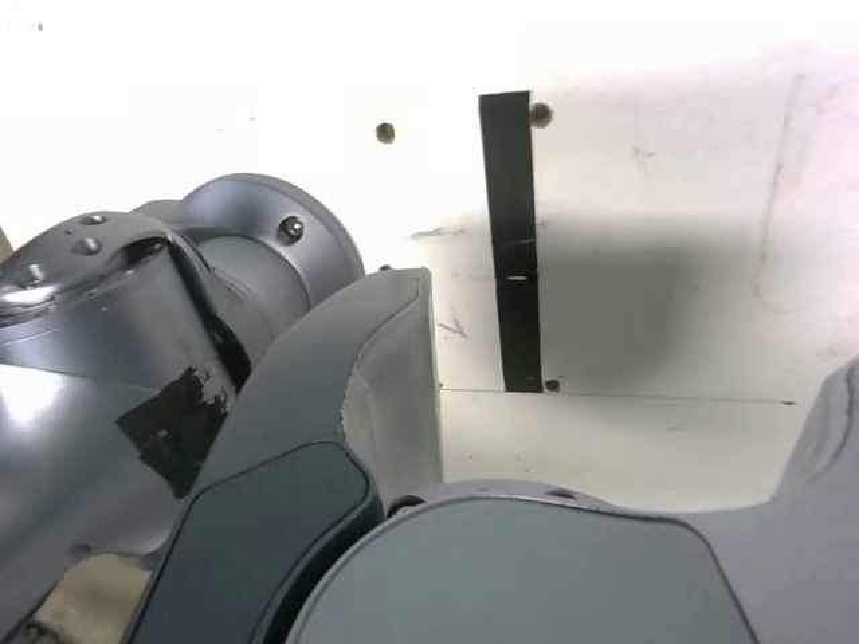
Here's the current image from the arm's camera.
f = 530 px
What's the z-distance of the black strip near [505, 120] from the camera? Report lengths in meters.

0.208 m.

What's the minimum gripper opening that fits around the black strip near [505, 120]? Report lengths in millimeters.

19 mm.

